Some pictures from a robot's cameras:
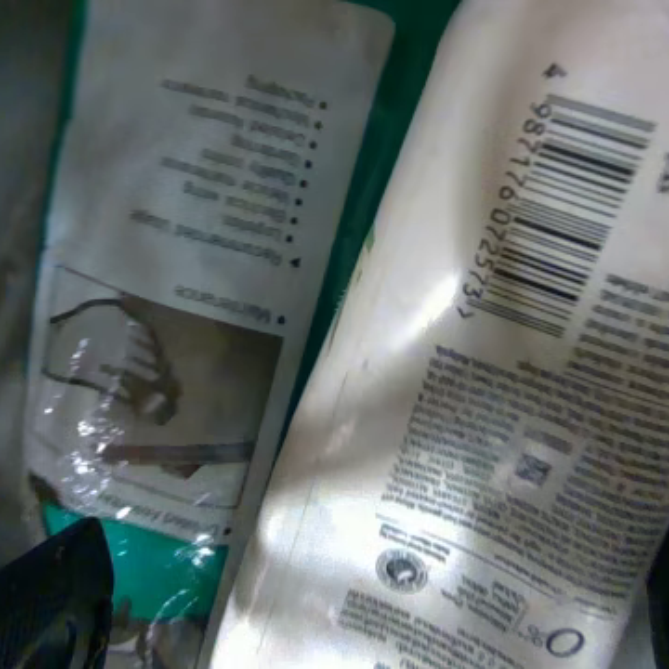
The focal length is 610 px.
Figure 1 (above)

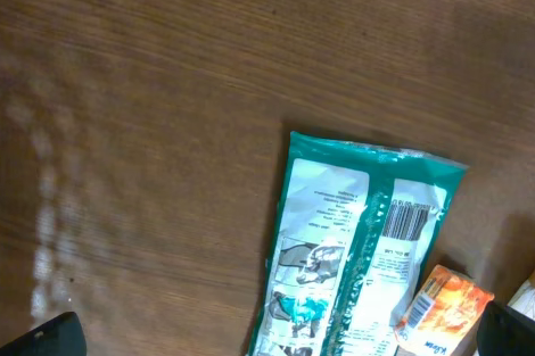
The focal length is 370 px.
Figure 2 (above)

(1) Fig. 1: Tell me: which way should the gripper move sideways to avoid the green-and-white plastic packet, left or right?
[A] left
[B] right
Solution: [B] right
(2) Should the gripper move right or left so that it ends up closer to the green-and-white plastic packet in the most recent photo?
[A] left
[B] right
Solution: [B] right
